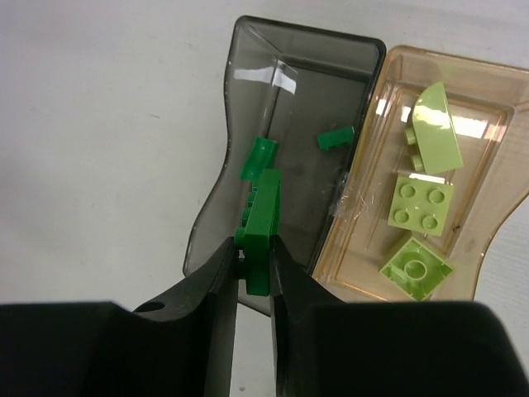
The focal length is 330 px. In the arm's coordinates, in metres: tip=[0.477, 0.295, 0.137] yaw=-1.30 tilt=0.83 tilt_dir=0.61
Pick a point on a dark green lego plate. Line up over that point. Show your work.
Dark green lego plate: at (262, 227)
Spot straight below the gripper: (307, 213)
Offset right in the picture ~ 0.011 m (measured in the arm's xy plane; from this camera angle, the point appears left of the landing spot)
Offset up in the picture ~ 0.010 m (measured in the arm's xy plane; from this camera angle, the point appears below the landing spot)
Picture right, in the arm's axes = (cos(yaw), sin(yaw)) = (cos(-1.30), sin(-1.30)) = (0.267, -0.964)
Picture up, in the arm's axes = (-sin(yaw), cos(yaw)) = (0.964, 0.267)
Move = offset right * picture right + offset up * picture up = 0.011 * (0.267, -0.964) + 0.010 * (0.964, 0.267) = (0.013, -0.008) m
Target = tip + move = (0.477, 0.295) + (0.013, -0.008) = (0.490, 0.287) m
Length of the move = sqrt(0.013**2 + (-0.008)**2) = 0.015 m
Already lined up (within 0.02 m)? 0.015 < 0.02, so yes
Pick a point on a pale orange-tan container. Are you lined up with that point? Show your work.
Pale orange-tan container: at (488, 165)
Spot straight below the gripper: (307, 213)
Offset right in the picture ~ 0.114 m
Offset up in the picture ~ 0.033 m
Picture right, in the arm's axes = (cos(yaw), sin(yaw)) = (cos(-1.30), sin(-1.30)) = (0.267, -0.964)
Picture up, in the arm's axes = (-sin(yaw), cos(yaw)) = (0.964, 0.267)
Move = offset right * picture right + offset up * picture up = 0.114 * (0.267, -0.964) + 0.033 * (0.964, 0.267) = (0.062, -0.101) m
Target = tip + move = (0.477, 0.295) + (0.062, -0.101) = (0.539, 0.194) m
Length of the move = sqrt(0.062**2 + (-0.101)**2) = 0.119 m
Lined up (within 0.02 m)? 0.119 >= 0.02, so no
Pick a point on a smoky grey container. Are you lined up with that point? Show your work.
Smoky grey container: at (285, 107)
Spot straight below the gripper: (307, 213)
Offset right in the picture ~ -0.014 m
Offset up in the picture ~ 0.077 m
Picture right, in the arm's axes = (cos(yaw), sin(yaw)) = (cos(-1.30), sin(-1.30)) = (0.267, -0.964)
Picture up, in the arm's axes = (-sin(yaw), cos(yaw)) = (0.964, 0.267)
Move = offset right * picture right + offset up * picture up = -0.014 * (0.267, -0.964) + 0.077 * (0.964, 0.267) = (0.070, 0.034) m
Target = tip + move = (0.477, 0.295) + (0.070, 0.034) = (0.547, 0.329) m
Length of the move = sqrt(0.070**2 + 0.034**2) = 0.078 m
Lined up (within 0.02 m)? 0.078 >= 0.02, so no
